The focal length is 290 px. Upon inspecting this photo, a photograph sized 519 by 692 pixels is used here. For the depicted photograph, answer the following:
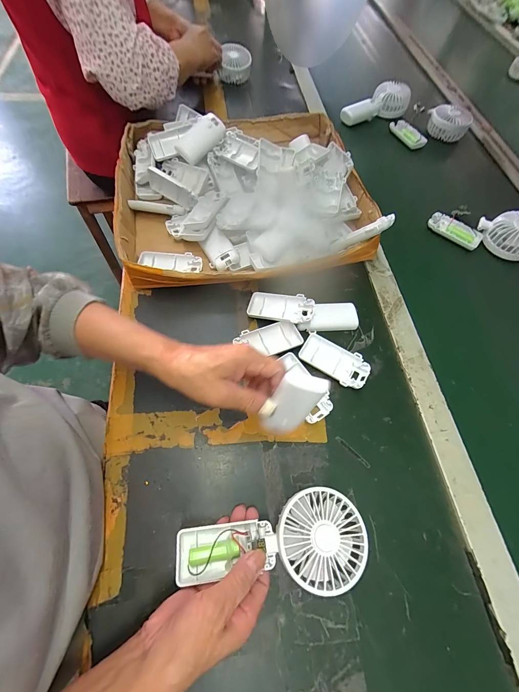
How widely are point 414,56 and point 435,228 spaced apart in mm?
803

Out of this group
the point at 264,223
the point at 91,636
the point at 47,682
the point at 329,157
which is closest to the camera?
the point at 47,682

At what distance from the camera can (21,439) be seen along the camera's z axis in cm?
22.8

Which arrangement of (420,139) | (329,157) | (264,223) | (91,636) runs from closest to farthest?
(91,636) < (264,223) < (329,157) < (420,139)

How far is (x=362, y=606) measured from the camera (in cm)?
29.7

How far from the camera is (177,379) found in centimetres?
27.3

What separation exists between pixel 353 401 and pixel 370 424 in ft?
0.11

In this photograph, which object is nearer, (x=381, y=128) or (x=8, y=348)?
(x=8, y=348)

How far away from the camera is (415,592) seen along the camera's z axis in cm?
30.4

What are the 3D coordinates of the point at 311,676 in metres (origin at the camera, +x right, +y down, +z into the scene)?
(0.048, 0.306, 0.269)

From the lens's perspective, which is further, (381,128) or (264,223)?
(381,128)

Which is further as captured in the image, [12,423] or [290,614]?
[290,614]

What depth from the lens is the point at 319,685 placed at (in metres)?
0.27

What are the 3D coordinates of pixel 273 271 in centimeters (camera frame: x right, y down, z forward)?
(2.0, -11.2, 43.9)

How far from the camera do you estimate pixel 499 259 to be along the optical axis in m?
0.52

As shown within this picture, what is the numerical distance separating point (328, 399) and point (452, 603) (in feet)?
0.78

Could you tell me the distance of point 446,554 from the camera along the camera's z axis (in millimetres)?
320

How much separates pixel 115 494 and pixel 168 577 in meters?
0.10

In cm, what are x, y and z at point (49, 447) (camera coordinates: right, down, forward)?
(-17.7, 8.6, 24.5)

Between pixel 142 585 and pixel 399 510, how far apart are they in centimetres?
28.8

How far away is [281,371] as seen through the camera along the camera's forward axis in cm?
29.2

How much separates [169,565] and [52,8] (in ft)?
2.75

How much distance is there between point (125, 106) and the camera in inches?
20.84
